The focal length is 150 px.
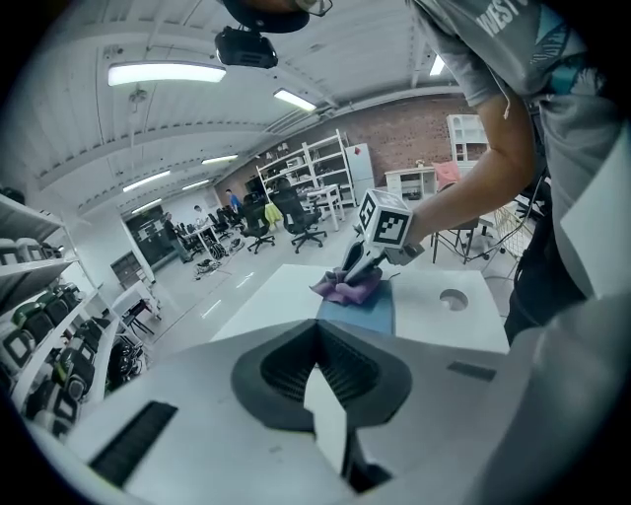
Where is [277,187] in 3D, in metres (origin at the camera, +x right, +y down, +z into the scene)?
(-0.517, -0.851, 1.937)

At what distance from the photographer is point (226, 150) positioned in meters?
3.82

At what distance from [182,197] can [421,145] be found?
313.35 inches

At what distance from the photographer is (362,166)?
10.889 feet

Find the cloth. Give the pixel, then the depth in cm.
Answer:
(345,289), 29.3 cm

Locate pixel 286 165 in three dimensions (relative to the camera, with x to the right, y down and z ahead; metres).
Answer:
(-0.904, -2.665, 4.301)

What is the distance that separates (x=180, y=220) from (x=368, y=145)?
6.81m

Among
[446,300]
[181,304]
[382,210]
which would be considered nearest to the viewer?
[382,210]

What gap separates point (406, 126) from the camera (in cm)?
275.0

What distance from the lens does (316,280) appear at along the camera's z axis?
1.343ft

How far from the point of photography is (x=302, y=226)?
2170mm

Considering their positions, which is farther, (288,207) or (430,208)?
(288,207)

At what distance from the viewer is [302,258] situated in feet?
7.28

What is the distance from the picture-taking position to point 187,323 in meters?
1.53

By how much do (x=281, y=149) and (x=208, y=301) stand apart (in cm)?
440.7

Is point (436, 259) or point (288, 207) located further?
point (288, 207)

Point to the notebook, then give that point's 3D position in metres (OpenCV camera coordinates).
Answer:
[371, 314], at (0.109, 0.126, 0.267)

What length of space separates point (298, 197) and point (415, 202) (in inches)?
113.41

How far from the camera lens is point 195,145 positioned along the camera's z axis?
8.740ft
